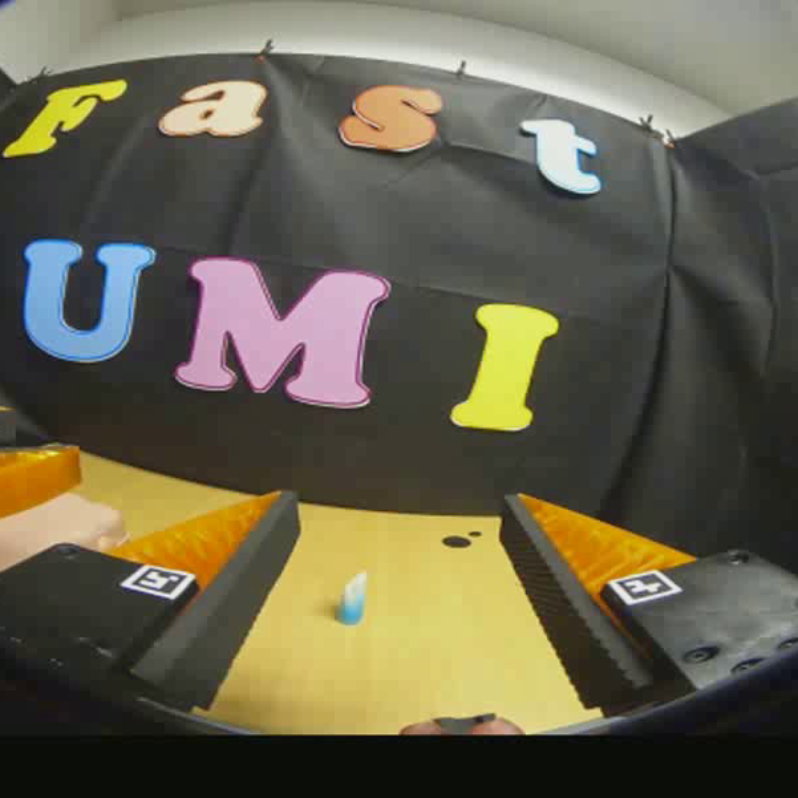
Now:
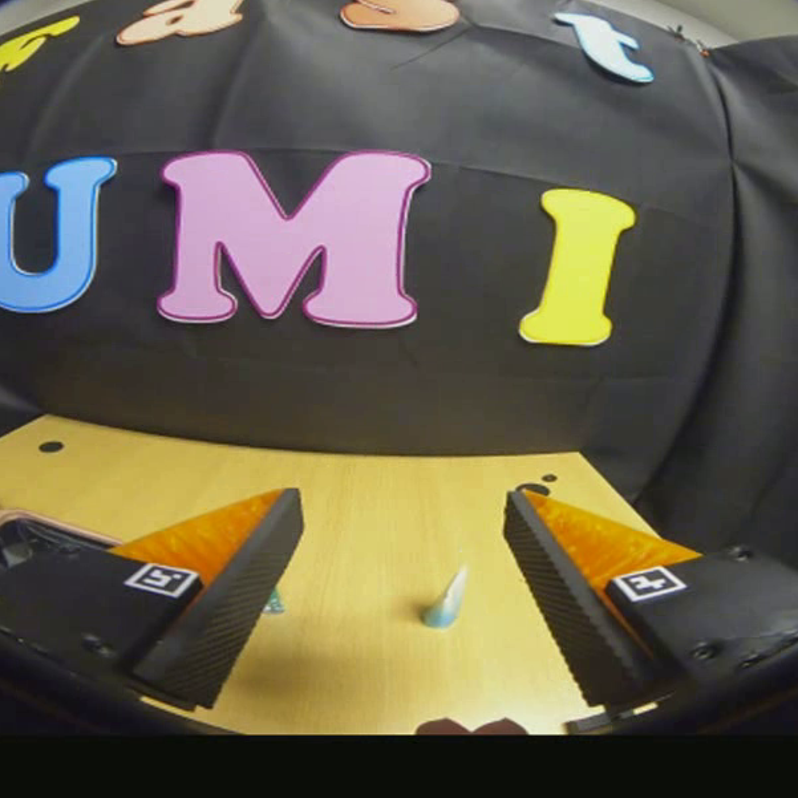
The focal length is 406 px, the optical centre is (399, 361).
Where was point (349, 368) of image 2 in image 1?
[315, 437]
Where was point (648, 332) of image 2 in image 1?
[566, 419]
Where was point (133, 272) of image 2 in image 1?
[159, 344]
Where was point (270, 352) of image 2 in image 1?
[256, 417]
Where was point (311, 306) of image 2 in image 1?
[290, 387]
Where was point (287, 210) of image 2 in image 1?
[280, 313]
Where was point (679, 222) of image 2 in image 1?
[601, 327]
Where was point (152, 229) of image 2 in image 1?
[178, 312]
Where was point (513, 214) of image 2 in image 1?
[452, 324]
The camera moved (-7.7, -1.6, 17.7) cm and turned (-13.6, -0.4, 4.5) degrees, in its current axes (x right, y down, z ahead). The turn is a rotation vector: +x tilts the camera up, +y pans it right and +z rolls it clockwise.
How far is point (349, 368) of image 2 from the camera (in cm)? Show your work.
Match in image 1: (315, 437)
Lens distortion: too large to triangulate
Estimated depth ≈ 60.5 cm
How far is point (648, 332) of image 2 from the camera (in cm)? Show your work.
Match in image 1: (566, 419)
Lens distortion: too large to triangulate
Estimated depth ≈ 62.0 cm
